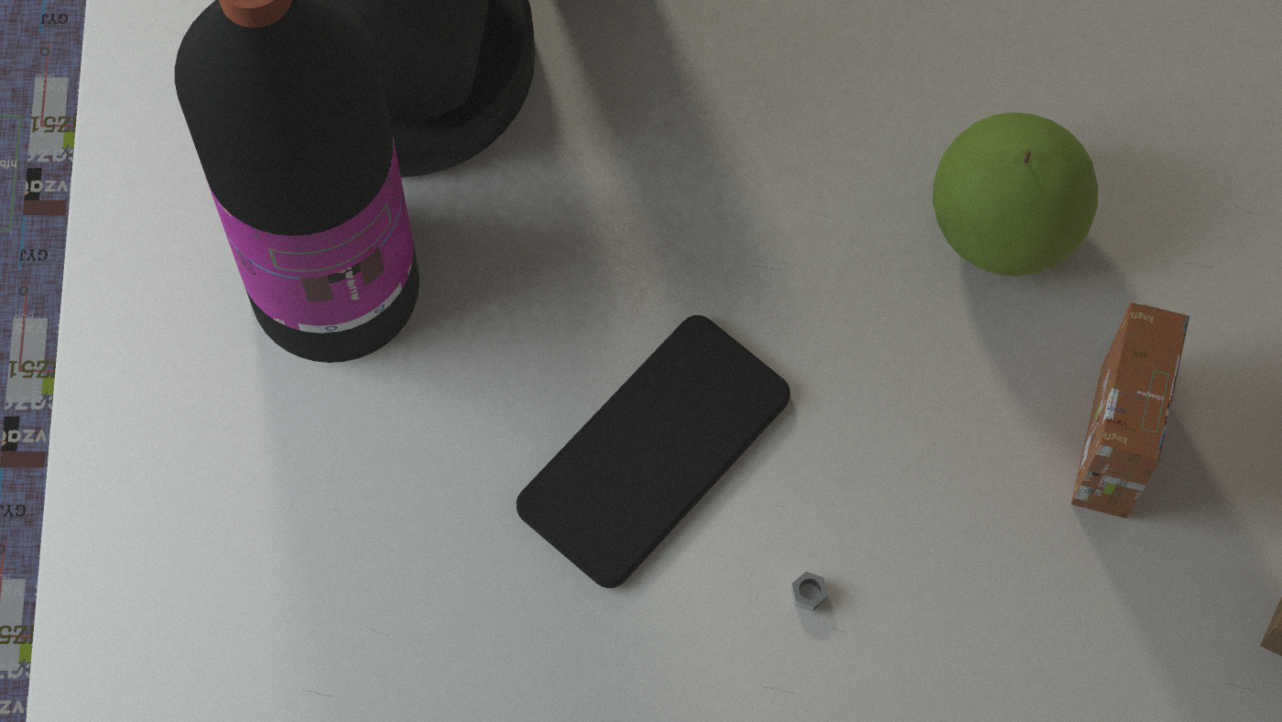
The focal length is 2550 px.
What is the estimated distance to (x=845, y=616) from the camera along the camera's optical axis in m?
1.26

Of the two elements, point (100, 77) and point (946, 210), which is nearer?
point (946, 210)

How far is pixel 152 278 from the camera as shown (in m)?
1.32

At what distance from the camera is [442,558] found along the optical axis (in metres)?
1.27

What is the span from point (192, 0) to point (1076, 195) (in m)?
0.49

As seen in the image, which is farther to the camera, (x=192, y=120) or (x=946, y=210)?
(x=946, y=210)

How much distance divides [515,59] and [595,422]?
0.20 meters

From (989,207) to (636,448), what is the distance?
0.21 meters

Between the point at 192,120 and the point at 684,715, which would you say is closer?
the point at 192,120

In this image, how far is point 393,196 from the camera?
119.6 cm

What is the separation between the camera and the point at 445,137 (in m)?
1.32

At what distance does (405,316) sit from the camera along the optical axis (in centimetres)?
130.5

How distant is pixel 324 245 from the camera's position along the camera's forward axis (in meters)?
1.18

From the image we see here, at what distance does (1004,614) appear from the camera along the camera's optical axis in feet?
4.12

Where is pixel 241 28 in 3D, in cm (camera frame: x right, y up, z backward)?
(-16.4, 13.6, -104.4)

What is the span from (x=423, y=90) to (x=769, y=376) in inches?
8.88

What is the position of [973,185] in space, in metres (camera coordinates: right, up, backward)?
(0.165, 0.087, -1.267)

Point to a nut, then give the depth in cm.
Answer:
(811, 580), 125.6 cm
